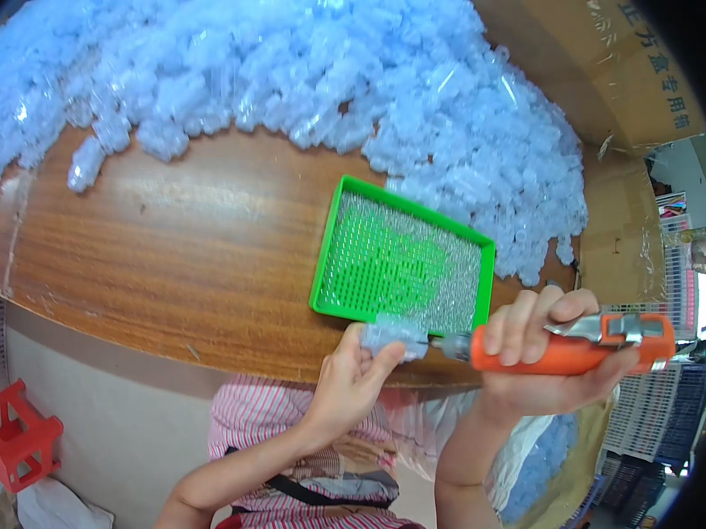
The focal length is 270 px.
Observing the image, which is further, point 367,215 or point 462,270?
point 462,270

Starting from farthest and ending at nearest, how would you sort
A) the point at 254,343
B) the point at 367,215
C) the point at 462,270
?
the point at 462,270, the point at 367,215, the point at 254,343

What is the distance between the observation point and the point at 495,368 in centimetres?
15.4

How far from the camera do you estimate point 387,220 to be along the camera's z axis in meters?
0.328

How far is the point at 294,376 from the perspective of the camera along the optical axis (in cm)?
27.9

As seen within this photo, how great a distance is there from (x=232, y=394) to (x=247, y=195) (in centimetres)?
28.6

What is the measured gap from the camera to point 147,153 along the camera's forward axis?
23.5 centimetres

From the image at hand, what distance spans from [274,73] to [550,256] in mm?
625

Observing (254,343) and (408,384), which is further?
(408,384)

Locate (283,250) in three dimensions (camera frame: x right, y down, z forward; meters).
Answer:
(-0.076, -0.016, 0.291)

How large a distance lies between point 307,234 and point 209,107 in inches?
7.81

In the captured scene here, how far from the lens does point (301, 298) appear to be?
29.2cm

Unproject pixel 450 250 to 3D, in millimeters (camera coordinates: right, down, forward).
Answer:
(136, -20, 358)

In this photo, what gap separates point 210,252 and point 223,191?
0.237ft

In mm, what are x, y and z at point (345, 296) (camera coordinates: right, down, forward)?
(-9, 35, 300)

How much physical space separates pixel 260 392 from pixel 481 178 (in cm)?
42.9

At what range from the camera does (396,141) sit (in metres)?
0.337

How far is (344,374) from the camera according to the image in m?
0.235

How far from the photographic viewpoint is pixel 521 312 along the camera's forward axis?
0.151 metres

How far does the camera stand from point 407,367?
1.091 ft

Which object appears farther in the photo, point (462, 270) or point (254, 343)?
point (462, 270)

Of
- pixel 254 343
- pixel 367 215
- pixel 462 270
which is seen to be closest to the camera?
pixel 254 343

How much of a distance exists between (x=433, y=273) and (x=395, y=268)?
0.057 metres
